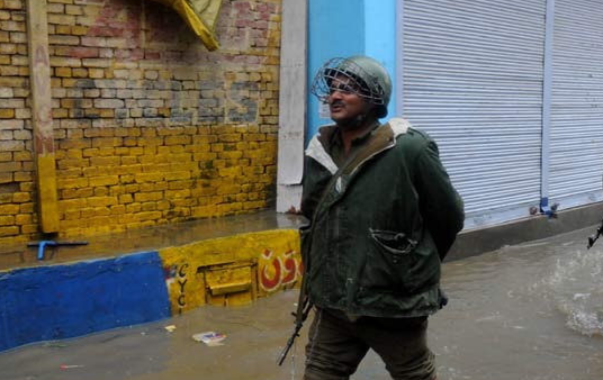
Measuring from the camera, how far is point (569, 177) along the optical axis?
9.71 m

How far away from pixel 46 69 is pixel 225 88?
5.41 feet

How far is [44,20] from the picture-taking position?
5739mm

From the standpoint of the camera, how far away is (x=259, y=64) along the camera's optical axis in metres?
7.14

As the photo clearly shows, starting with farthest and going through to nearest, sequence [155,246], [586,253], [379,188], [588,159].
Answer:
1. [588,159]
2. [586,253]
3. [155,246]
4. [379,188]

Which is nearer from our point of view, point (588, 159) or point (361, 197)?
point (361, 197)

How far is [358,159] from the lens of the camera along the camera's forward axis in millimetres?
3101

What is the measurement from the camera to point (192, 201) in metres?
6.74

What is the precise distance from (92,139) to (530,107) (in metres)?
5.14

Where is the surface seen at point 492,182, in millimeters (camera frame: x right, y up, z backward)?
(2115, 81, -8325)

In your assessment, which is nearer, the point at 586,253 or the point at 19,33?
the point at 19,33

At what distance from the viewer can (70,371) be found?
14.7ft

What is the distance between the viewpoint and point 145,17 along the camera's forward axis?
6.32 metres

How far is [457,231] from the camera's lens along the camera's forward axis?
326cm

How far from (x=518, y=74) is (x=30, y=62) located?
5295 mm

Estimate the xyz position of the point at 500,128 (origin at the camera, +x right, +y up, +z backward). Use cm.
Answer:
(221, 68, -835)

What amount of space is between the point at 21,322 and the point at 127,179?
5.79 feet

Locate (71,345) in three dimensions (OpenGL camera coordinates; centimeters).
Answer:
(-144, -98, -488)

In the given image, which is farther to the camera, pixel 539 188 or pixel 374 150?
pixel 539 188

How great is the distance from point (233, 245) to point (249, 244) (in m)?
0.15

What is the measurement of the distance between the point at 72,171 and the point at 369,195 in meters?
3.59

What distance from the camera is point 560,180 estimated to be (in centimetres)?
953

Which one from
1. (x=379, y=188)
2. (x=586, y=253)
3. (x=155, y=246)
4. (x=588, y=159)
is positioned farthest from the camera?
(x=588, y=159)
